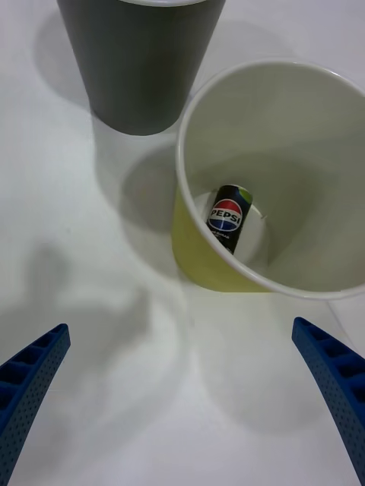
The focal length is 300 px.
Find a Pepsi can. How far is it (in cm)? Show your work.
Position in the image: (228, 217)
Edges: (209, 210), (243, 223)
Size in pixels = √((243 − 209)² + (223 − 210)²) = 36 px
Physical size ≈ 5.0 cm
Distance = focal length × physical size ÷ size in pixels = 300 × 5.0 ÷ 36 = 41.7 cm
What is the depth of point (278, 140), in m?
0.34
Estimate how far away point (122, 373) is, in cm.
38.0
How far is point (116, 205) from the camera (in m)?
0.43
